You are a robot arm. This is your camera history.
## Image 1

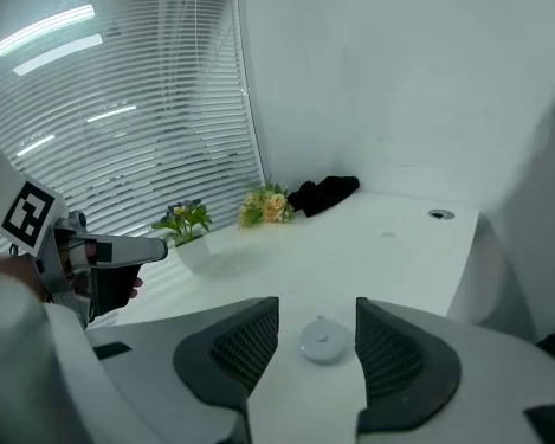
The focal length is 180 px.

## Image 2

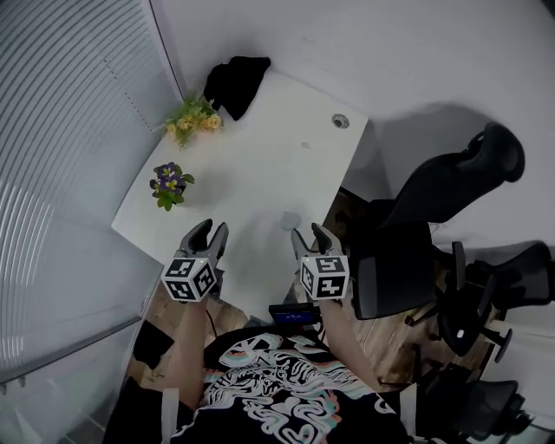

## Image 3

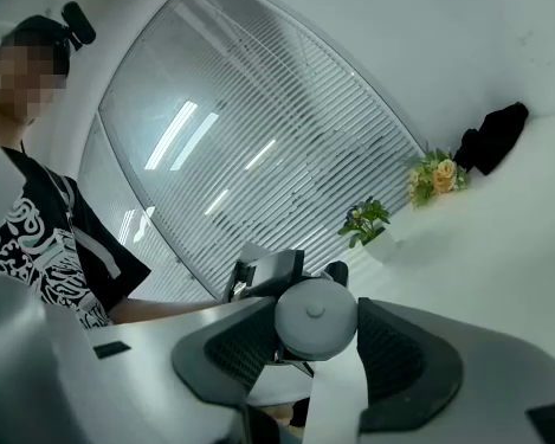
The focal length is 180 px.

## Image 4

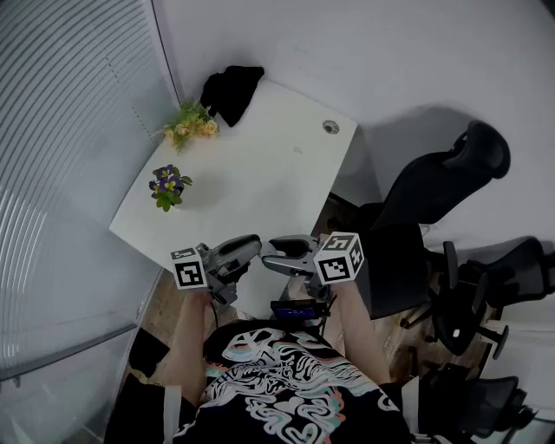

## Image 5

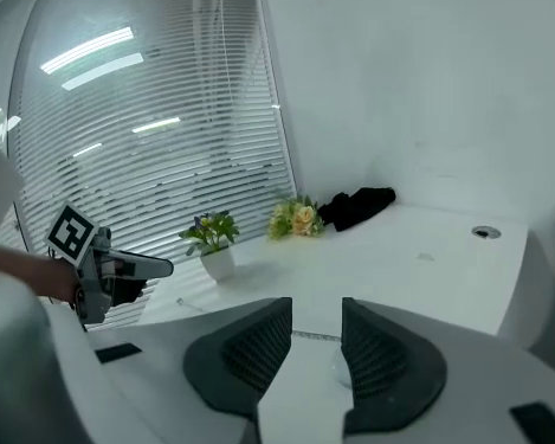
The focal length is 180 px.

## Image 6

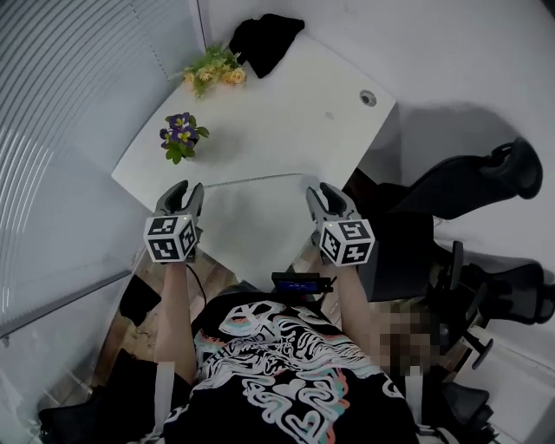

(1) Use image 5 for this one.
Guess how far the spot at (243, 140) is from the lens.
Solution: 58.8 cm.
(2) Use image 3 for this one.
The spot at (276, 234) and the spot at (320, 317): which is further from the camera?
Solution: The spot at (276, 234).
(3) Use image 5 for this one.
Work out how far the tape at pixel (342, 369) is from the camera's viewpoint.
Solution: 14.3 cm.
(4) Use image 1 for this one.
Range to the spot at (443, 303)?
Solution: 15.3 cm.
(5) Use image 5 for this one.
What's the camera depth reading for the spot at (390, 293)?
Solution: 21.4 cm.
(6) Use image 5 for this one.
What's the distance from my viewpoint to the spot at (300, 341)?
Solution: 19.9 cm.
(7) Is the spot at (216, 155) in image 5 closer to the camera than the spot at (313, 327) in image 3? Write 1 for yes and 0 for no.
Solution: 0
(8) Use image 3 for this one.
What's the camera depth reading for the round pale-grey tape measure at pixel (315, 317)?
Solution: 8.5 cm.
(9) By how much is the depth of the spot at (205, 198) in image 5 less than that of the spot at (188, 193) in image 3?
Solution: 17.3 cm.
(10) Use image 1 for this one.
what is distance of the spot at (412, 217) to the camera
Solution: 36.1 cm.
